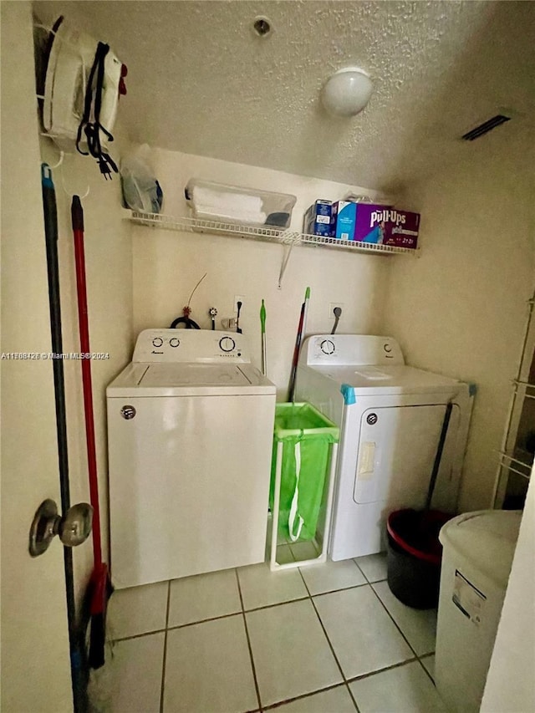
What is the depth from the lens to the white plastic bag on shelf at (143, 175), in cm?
145.4
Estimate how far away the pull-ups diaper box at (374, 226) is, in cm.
177.9
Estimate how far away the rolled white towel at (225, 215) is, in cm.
150.9
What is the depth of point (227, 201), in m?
1.493
